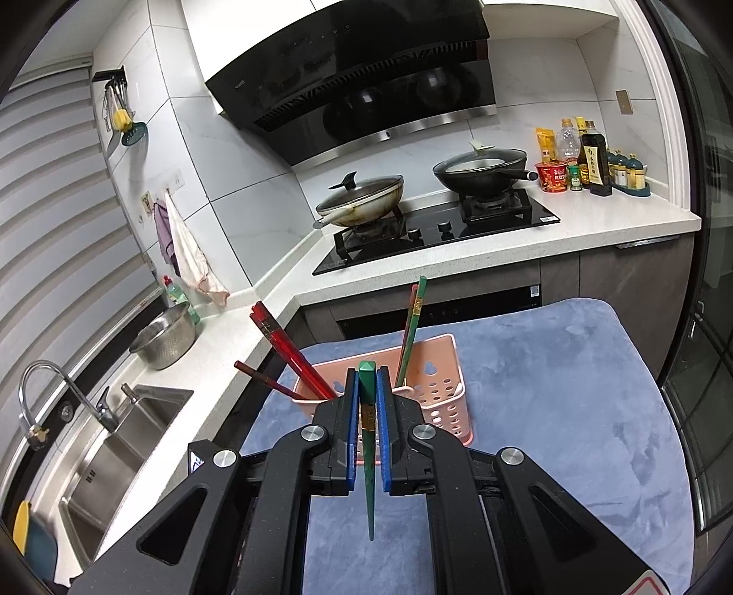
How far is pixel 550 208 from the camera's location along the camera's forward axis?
2.367 ft

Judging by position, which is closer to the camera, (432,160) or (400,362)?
(400,362)

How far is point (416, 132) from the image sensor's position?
0.984m

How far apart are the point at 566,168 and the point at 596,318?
2.422ft

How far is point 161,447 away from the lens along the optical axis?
0.408 metres

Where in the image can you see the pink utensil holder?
(442, 394)

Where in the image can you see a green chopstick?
(368,481)

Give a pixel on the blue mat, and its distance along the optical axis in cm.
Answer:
(573, 412), 28.7 cm

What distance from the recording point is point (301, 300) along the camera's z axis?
0.813 metres

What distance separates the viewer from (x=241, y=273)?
0.825 meters

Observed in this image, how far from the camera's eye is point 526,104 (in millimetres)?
794

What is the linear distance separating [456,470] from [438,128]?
1.203m

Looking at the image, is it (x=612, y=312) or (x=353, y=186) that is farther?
(x=353, y=186)

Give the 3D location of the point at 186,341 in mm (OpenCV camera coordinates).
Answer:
(-570, 105, 755)

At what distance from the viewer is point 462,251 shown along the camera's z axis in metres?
0.669

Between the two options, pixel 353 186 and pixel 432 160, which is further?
pixel 432 160

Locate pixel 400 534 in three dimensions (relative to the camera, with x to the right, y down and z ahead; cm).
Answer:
(3.7, 26.4, 25.1)

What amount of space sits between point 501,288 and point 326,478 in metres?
0.710

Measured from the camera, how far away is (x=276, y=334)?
31.8 centimetres

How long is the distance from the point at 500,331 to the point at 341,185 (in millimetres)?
693
